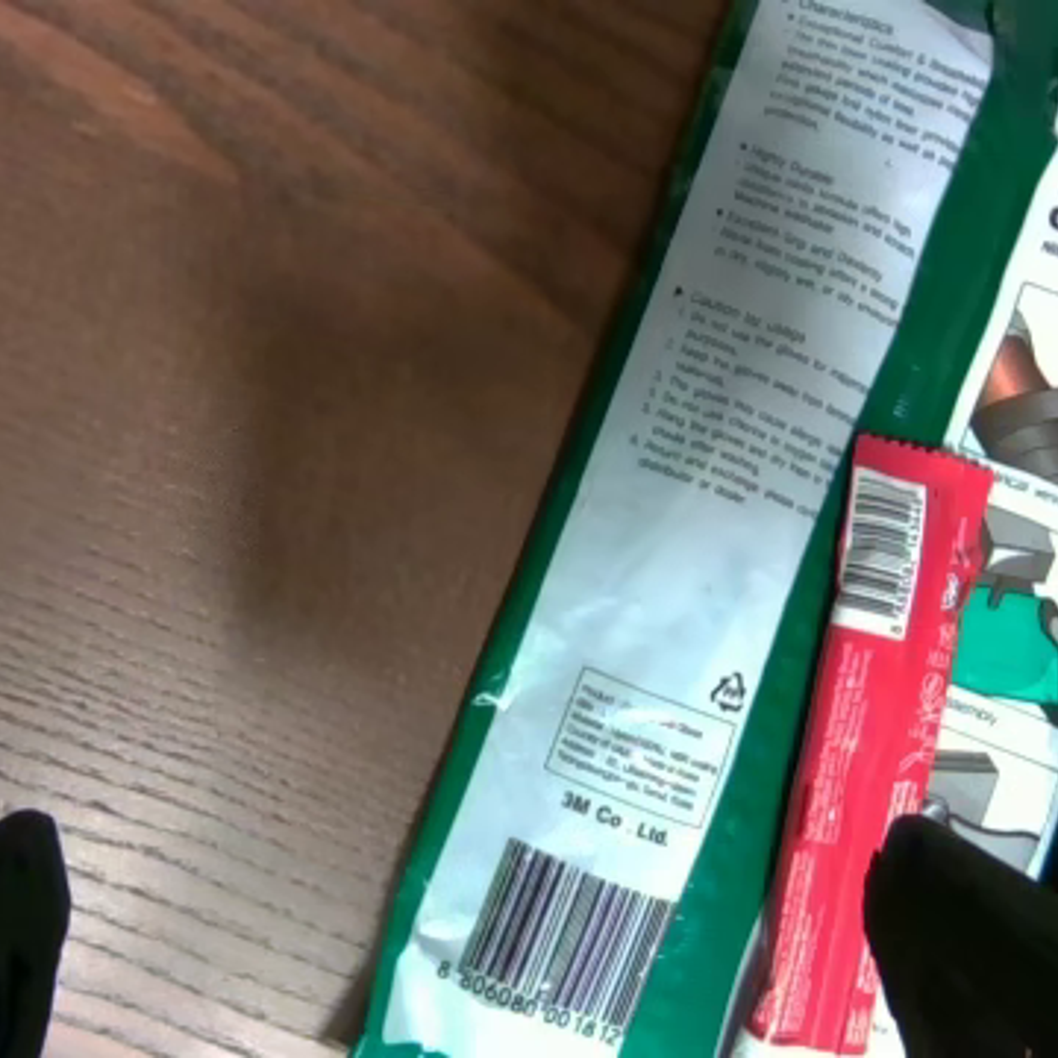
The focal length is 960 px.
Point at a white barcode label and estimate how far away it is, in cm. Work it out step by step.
Pixel: (886, 501)
Opposite edges: (868, 629), (892, 478)
Size in pixels = √((892 - 868)² + (629 - 478)²) = 153 px
Actual size ≈ 3.1 cm
Depth = focal length · actual size / size in pixels = 960 · 3.1 / 153 = 19.5 cm
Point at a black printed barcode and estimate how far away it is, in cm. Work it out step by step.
Pixel: (565, 936)
Opposite edges: (485, 905), (648, 972)
Size in pixels = √((648 - 485)² + (972 - 905)²) = 176 px
Actual size ≈ 3.5 cm
Depth = focal length · actual size / size in pixels = 960 · 3.5 / 176 = 19.1 cm
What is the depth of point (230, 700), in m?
0.20
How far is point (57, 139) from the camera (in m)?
0.19
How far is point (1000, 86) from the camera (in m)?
0.20
